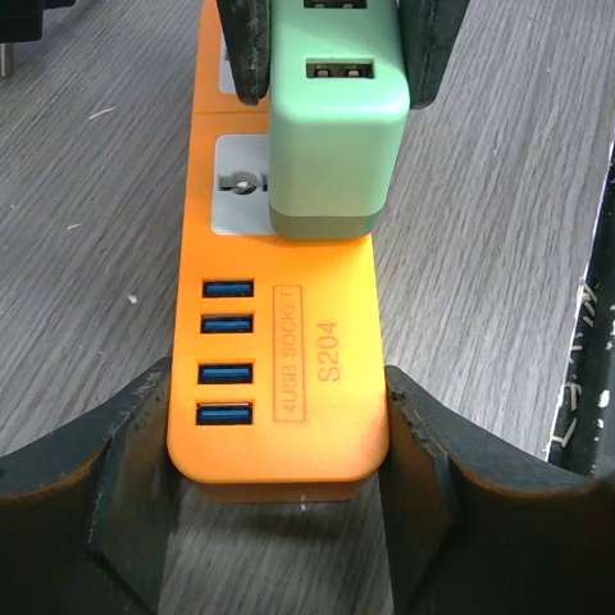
How far apart are the jaw tips and the orange power strip at <277, 432>? In m, please.
Answer:
0.032
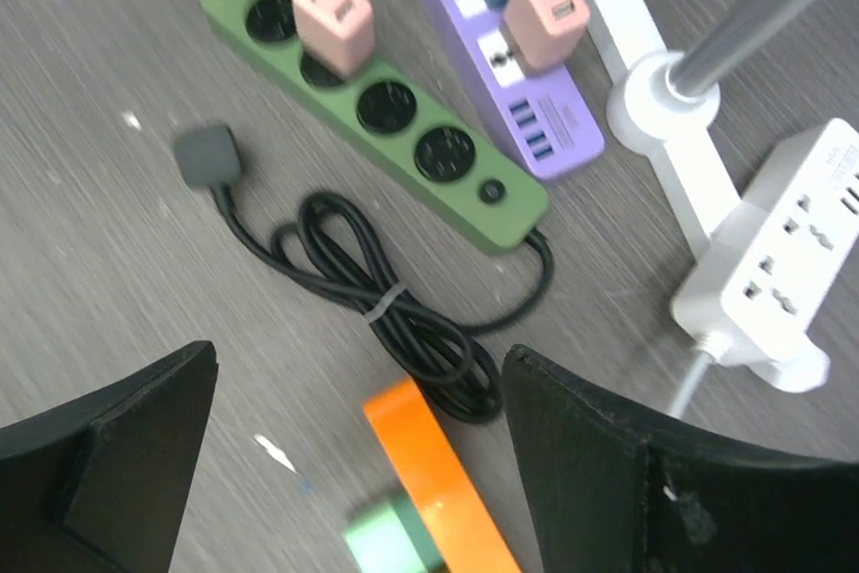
How far apart are the jaw tips and the white power strip at <748, 299>? In m, please.
Answer:
0.223
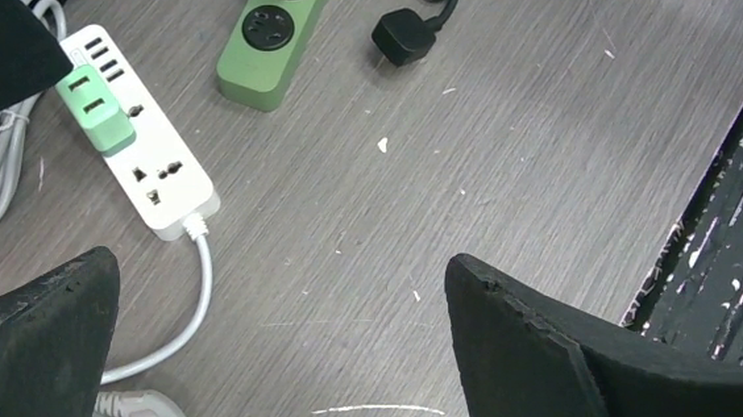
How far apart are the jaw tips and the plug at <403, 36>? In m, please.
Answer:
0.273
